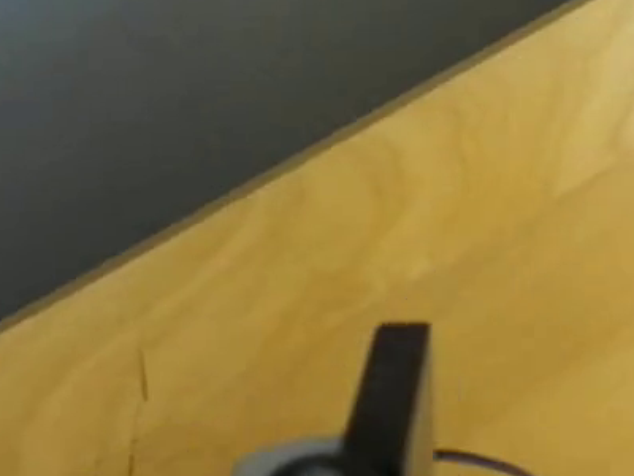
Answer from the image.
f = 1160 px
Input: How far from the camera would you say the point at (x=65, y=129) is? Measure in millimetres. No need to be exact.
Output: 697 millimeters
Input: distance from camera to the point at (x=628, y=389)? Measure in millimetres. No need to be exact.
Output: 511 millimeters
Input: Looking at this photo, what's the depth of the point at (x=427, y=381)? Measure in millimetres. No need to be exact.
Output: 150 millimeters
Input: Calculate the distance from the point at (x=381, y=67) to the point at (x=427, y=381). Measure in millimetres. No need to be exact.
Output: 561 millimeters
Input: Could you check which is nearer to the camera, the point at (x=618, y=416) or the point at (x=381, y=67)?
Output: the point at (x=618, y=416)
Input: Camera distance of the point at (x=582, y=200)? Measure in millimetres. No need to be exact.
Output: 487 millimeters
